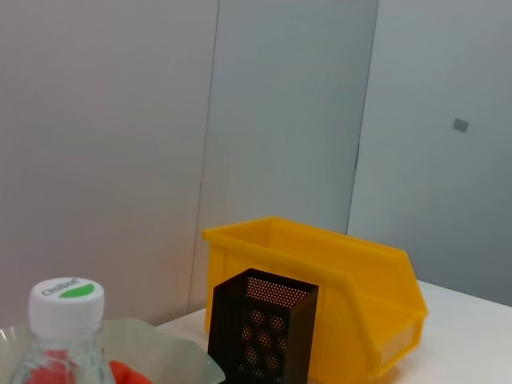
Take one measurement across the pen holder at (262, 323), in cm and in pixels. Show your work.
Real size ≈ 9.1 cm
Opposite edges: (211, 327), (311, 336)
Apparent size = √((311 - 211)² + (336 - 327)²) = 100 px
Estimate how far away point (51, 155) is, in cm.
49.7
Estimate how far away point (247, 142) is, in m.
0.745
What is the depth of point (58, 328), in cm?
24.4
